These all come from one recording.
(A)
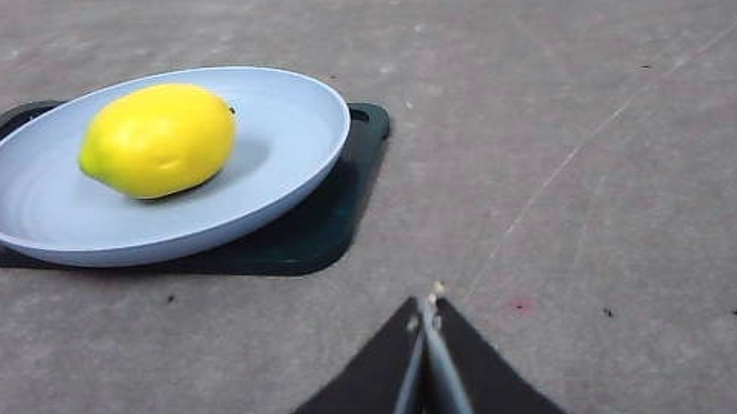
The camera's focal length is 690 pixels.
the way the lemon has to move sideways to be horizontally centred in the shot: right.
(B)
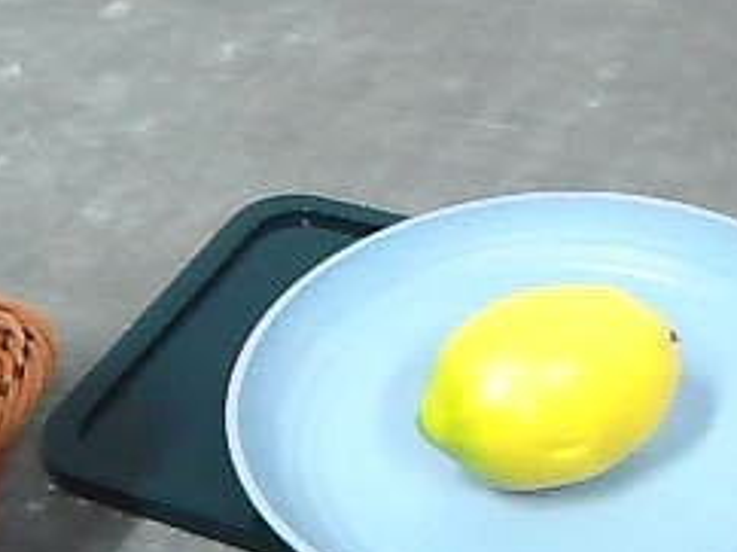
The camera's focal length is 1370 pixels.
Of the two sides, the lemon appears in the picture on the right.
